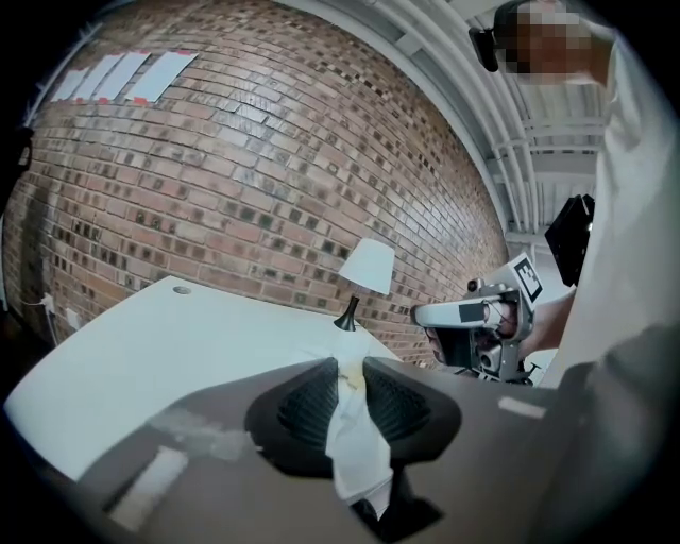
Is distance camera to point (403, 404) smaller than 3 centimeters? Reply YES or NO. NO
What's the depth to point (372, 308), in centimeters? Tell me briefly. Point (372, 308) sits 84.7 centimeters from the camera.
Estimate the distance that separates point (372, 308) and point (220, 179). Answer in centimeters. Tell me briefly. Going straight from point (372, 308) to point (220, 179) covers 87.9 centimeters.
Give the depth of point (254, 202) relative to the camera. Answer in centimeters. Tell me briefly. The distance from the camera to point (254, 202) is 49.2 centimeters.
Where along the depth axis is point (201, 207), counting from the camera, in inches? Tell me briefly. Point (201, 207) is at a depth of 16.2 inches.
